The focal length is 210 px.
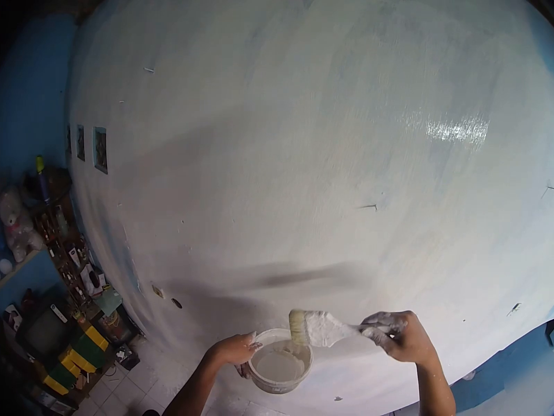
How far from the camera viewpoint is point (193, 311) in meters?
0.81

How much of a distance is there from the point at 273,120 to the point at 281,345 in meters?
0.55

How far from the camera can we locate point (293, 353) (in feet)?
1.58

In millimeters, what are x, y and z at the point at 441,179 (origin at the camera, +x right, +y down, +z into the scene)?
(293, -54, 297)

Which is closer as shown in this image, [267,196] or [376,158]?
[376,158]

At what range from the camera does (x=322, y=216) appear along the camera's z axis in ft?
1.37

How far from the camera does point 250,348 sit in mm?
359

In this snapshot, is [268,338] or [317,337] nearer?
[317,337]

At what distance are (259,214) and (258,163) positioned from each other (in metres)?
0.12

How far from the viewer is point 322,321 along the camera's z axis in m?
0.30

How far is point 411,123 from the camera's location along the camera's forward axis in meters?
0.29

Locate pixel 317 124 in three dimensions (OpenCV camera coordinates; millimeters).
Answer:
(69, -149, 353)

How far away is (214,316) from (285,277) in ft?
1.45

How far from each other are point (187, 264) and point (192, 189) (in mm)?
295

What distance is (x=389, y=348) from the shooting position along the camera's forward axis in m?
0.23

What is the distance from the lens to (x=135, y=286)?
1.03m

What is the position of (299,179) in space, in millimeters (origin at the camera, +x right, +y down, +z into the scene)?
(42, -54, 406)

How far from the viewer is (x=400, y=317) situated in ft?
0.79

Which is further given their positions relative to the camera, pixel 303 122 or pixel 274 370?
pixel 274 370

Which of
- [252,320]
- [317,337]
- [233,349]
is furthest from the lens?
[252,320]

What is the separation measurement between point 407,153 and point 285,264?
14.32 inches

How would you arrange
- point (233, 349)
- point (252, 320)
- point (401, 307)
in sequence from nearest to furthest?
1. point (233, 349)
2. point (401, 307)
3. point (252, 320)

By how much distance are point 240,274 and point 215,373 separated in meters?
0.31
